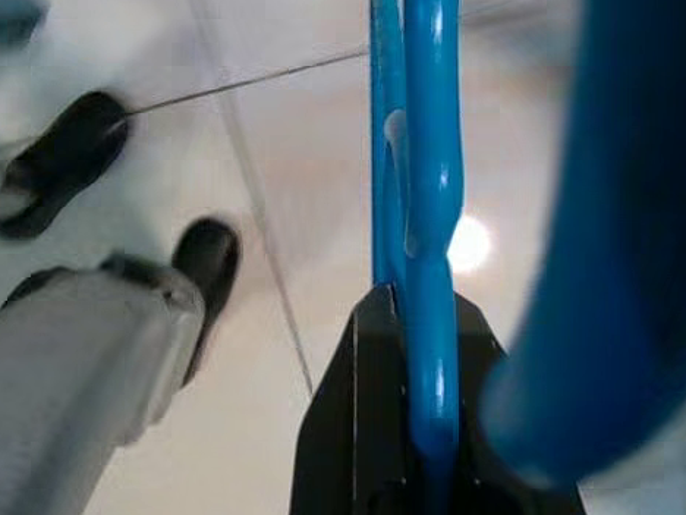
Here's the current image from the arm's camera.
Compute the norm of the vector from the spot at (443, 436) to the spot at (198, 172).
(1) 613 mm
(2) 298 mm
1
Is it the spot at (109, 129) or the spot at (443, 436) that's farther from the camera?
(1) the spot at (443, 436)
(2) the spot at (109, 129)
2
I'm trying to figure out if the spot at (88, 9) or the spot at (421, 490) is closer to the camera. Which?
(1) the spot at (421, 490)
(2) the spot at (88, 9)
1
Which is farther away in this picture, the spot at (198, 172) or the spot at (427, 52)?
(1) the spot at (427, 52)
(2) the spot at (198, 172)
2
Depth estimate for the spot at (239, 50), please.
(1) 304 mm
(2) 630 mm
2
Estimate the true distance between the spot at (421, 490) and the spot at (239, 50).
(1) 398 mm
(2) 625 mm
2
